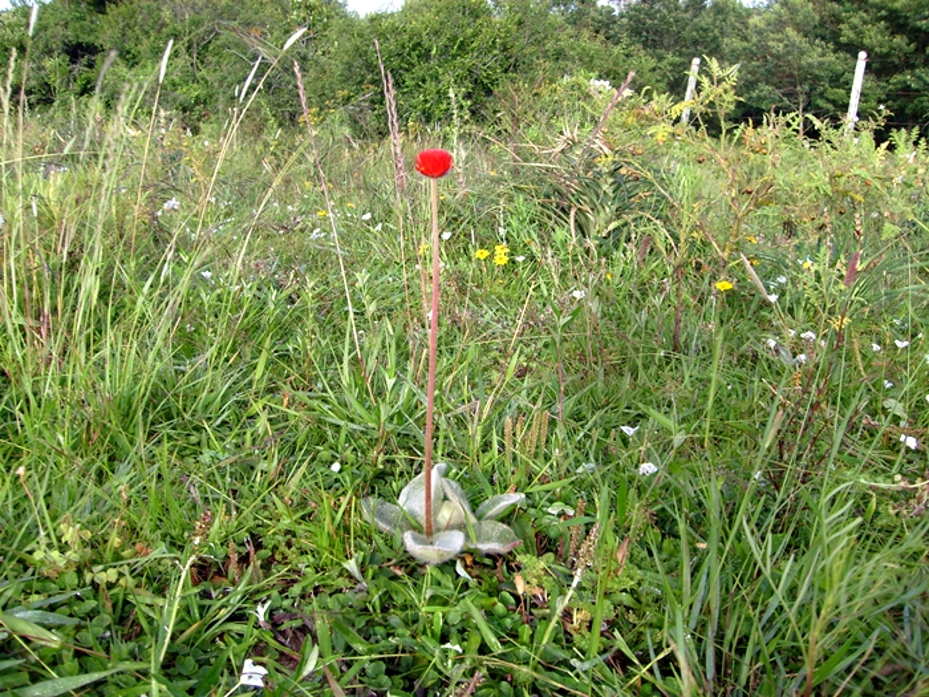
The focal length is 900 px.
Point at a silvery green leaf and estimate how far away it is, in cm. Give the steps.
Pixel: (418, 494)
Endpoints: (409, 514), (443, 462)
Span in pixels = √((443 − 409)² + (514 − 462)²) = 62 px
Physical span ≈ 6.3 cm
Depth = focal length × physical span / span in pixels = 900 × 6.3 / 62 = 91.5 cm
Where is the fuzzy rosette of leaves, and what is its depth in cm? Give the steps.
Pixel: (445, 519)
Endpoints: (361, 507), (522, 541)
Span in pixels = √((522 − 361)² + (541 − 507)²) = 165 px
Physical span ≈ 16.1 cm
Depth = focal length × physical span / span in pixels = 900 × 16.1 / 165 = 87.8 cm
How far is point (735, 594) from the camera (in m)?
0.793
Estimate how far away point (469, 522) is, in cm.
86.3
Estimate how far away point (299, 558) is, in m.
0.858
